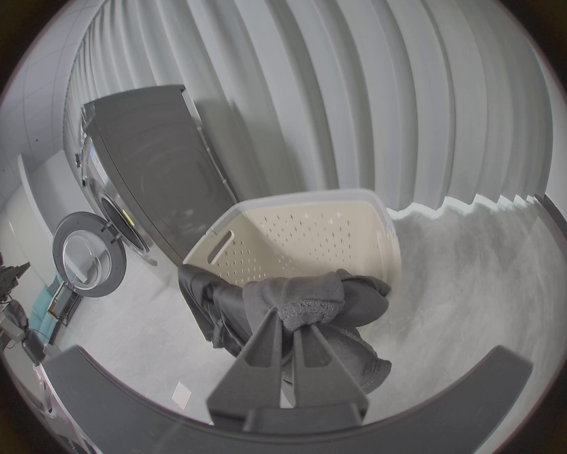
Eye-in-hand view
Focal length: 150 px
- more distant: pixel (270, 158) or pixel (403, 109): pixel (270, 158)
- pixel (334, 254) distance from lens (mm): 428
- depth to pixel (374, 152) (mm): 577
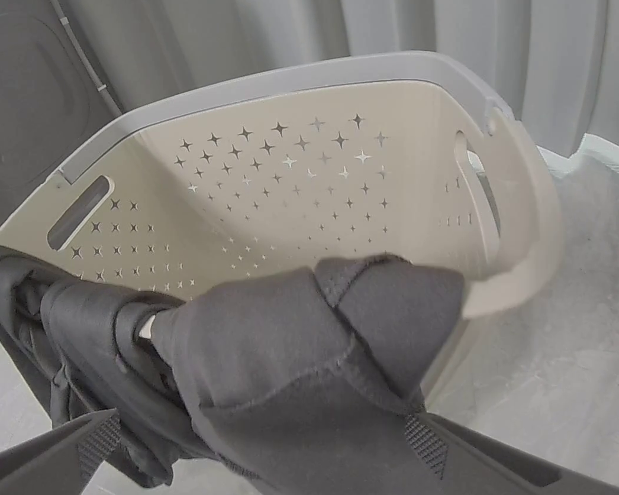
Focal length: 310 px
- more distant: pixel (271, 346) or pixel (94, 293): pixel (94, 293)
- pixel (389, 81) distance from lens (mm): 257
- depth to pixel (37, 185) (mm): 361
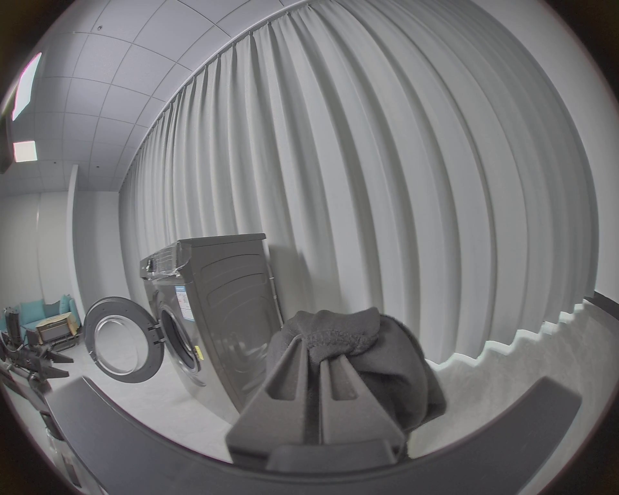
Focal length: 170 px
- more distant: pixel (230, 120) or pixel (205, 120): pixel (205, 120)
- pixel (365, 119) distance from lens (mm): 646
- depth to pixel (313, 209) (mm): 825
